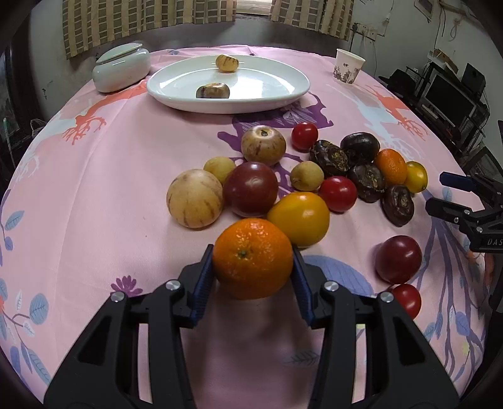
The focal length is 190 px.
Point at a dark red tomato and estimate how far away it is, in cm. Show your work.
Position in the image: (251, 193)
Edges: (223, 189), (278, 189)
Size in pixels = 278 - 223 = 55 px
True size ≈ 3.7 cm
Distance from the camera = focal length × true size / size in pixels = 190 × 3.7 / 55 = 12.8 cm
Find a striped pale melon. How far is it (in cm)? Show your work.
Position in the image: (195, 198)
Edges: (193, 169), (195, 229)
Size in pixels = √((195 - 193)² + (229 - 169)²) = 60 px
True size ≈ 4.1 cm
Distance from the camera = focal length × true size / size in pixels = 190 × 4.1 / 60 = 13.0 cm
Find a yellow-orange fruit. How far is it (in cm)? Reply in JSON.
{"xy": [299, 218], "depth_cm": 11.6}
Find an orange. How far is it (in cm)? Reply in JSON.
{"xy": [253, 257], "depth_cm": 8.8}
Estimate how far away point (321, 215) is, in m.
0.119
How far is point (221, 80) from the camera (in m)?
0.289
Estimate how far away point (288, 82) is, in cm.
29.1
